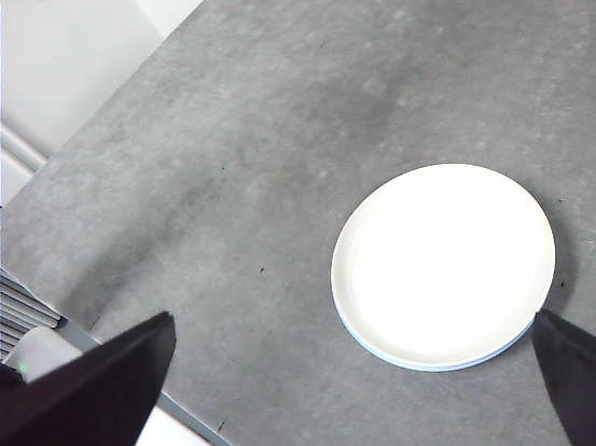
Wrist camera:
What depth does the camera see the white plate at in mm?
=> ~459 mm
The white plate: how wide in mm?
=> ~199 mm
